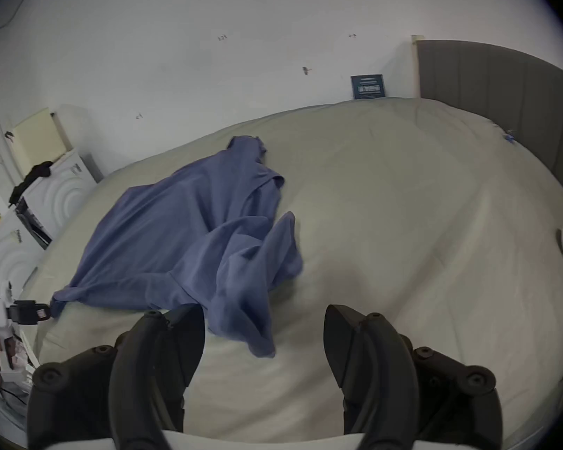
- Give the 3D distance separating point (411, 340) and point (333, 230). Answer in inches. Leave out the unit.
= 6.5
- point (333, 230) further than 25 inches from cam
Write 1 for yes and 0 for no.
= 0
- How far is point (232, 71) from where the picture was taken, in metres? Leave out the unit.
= 0.757
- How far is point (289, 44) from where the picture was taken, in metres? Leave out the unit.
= 0.675
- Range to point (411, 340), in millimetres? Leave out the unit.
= 142
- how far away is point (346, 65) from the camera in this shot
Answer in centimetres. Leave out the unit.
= 73.3
